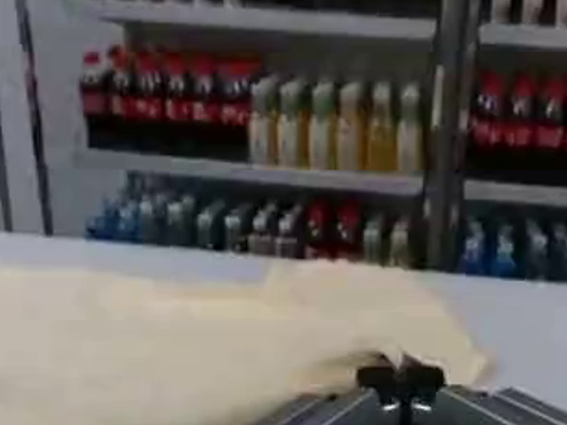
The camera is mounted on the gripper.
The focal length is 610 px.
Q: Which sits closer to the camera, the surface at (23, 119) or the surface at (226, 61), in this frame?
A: surface at (226, 61)
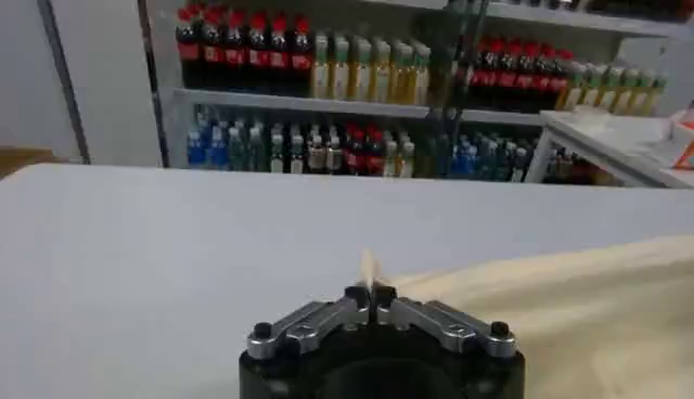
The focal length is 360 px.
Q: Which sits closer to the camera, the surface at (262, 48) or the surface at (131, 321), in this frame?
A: surface at (131, 321)
